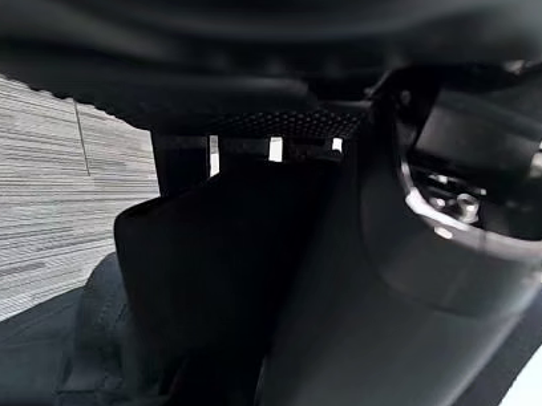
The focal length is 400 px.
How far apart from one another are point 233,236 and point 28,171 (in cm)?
86.2

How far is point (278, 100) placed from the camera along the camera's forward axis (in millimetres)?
63

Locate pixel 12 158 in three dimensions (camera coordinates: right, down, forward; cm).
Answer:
(-48.9, -8.4, 78.3)

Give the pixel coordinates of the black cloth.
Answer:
[186,331]

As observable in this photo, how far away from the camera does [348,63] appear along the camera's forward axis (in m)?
0.053

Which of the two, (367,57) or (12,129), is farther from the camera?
(12,129)

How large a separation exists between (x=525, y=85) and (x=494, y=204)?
0.057 feet

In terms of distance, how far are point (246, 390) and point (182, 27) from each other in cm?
8.3

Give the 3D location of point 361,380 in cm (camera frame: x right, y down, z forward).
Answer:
(1.4, 2.8, 6.2)

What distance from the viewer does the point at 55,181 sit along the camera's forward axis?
2.827 ft

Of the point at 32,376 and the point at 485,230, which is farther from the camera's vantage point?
the point at 32,376

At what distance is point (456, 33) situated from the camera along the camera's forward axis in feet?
0.154

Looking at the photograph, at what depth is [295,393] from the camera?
0.230 ft

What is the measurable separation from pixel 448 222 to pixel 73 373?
0.399 feet

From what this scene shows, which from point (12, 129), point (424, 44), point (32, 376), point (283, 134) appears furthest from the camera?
point (12, 129)

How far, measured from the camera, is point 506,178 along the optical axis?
6.0 cm

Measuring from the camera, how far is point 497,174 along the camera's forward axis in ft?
0.196

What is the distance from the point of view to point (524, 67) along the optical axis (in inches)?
2.19
